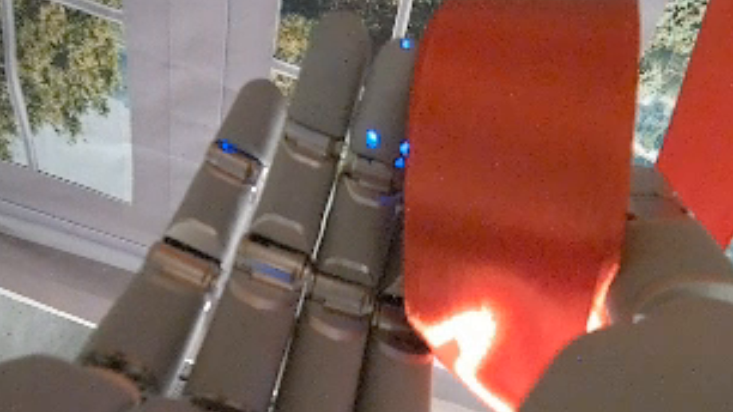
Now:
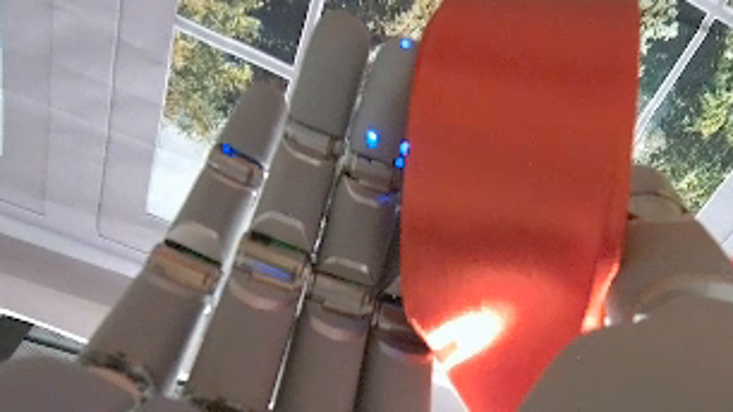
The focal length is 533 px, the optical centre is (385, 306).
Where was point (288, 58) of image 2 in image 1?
hidden
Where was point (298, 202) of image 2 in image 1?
moved
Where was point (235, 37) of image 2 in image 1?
hidden
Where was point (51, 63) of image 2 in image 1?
[169, 116]
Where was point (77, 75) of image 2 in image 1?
[191, 124]
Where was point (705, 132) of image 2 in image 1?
out of view
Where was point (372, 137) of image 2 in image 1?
moved
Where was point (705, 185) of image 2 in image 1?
out of view
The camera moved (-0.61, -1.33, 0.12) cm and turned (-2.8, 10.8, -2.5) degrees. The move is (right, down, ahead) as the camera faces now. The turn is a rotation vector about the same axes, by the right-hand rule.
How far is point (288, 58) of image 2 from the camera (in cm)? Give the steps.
Match in image 1: hidden, so can't triangulate
Depth ~ 50.6 cm
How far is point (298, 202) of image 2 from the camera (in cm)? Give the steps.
Match in image 1: it moved, so can't triangulate
Depth ~ 11.6 cm
